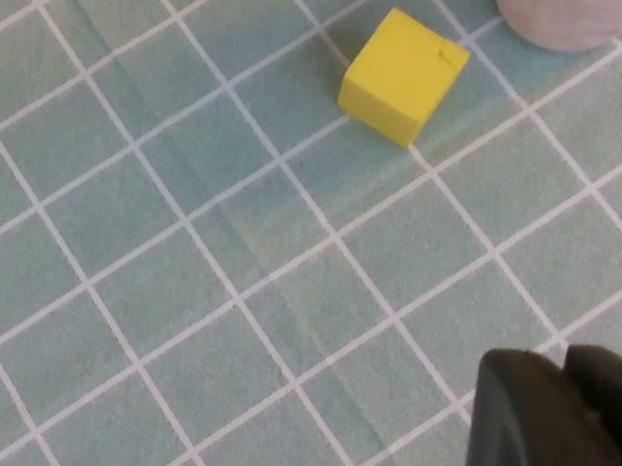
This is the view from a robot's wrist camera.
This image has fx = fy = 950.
Operator: With the gripper camera view in mind, would the yellow block at [407, 68] be narrower than 3 inches?
Robot: yes
Operator: what move in the camera's directions, left/right, up/down and forward/back, gets the yellow block at [407, 68] to where the pink cup at [567, 10] is? Use inches. A rough figure will do.
Robot: right: 2, up: 1 and back: 1
